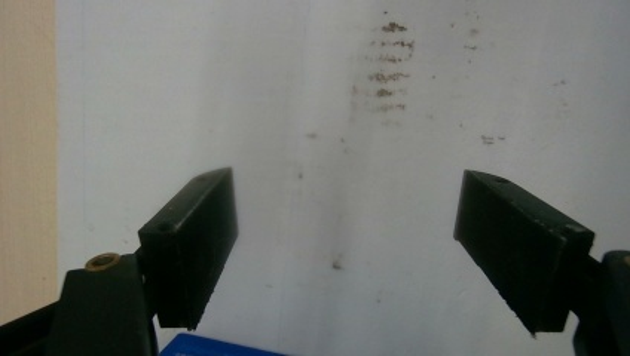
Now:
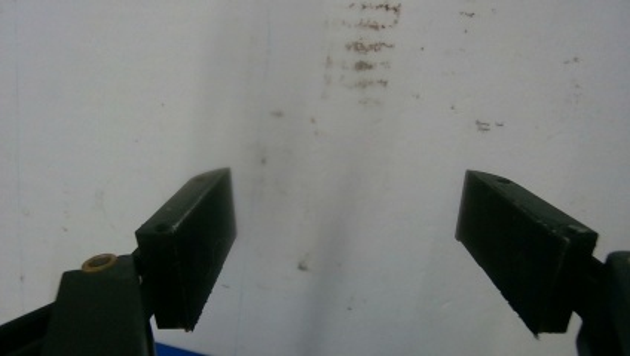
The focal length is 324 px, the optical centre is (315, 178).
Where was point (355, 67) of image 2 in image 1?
[377, 94]
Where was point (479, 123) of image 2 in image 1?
[484, 138]
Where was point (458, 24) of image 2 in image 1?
[463, 56]
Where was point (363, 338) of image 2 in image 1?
[391, 327]
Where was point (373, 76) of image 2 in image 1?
[393, 101]
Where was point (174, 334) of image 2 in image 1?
[223, 330]
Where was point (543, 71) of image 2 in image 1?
[536, 93]
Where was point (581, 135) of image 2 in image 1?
[571, 145]
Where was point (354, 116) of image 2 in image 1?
[377, 135]
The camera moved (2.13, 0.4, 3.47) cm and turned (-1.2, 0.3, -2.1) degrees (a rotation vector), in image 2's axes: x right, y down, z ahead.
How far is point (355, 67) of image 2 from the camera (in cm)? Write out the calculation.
Match in image 1: (377, 94)
Lens distortion: small
With the camera's turn undone = (377, 94) rotated by (1.2, -0.3, 2.1) degrees = (379, 89)
Shift in x = 379 - 355 = 24 px
Pixels from centre = 379 - 315 = 64 px
Depth = (focal length × move right - pixels from centre × move ahead) / shift = (324 × 2.13 - 64 × 3.47) / 24 = (690.12 - 222.08) / 24 = 468.04 / 24 = 19.5 cm
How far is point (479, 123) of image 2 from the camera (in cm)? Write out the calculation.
Match in image 1: (484, 138)
Lens distortion: small
With the camera's turn undone = (484, 138) rotated by (1.2, -0.3, 2.1) degrees = (484, 137)
Shift in y = 137 - 123 = 14 px
Pixels from centre = 137 - 178 = -41 px
Depth = (focal length × move down - pixels from centre × move ahead) / shift = (324 × 0.4 - (-41) × 3.47) / 14 = (129.6 - (-142.27)) / 14 = 271.87 / 14 = 19.4 cm
